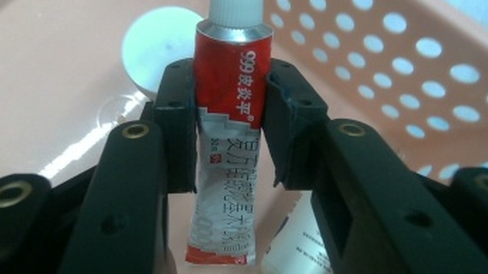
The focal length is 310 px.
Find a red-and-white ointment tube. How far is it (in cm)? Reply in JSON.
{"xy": [233, 76], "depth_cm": 8.7}
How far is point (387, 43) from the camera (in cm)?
12.4
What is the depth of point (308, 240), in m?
0.130
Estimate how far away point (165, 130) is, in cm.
8.1
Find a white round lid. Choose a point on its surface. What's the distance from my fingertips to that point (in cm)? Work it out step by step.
Where the fingertips would meet: pixel (225, 91), depth ≈ 10.8 cm
White round lid: pixel (153, 55), depth ≈ 12.7 cm
Forward = object depth - fingertip depth = 12.7 - 10.8 = 1.9 cm
Right of the fingertips ≈ -2.9 cm
Down from the fingertips ≈ -1.6 cm
Total distance = sqrt(forward^2 + right^2 + down^2) = sqrt(1.9^2 + (-2.9)^2 + (-1.6)^2) = 3.8 cm
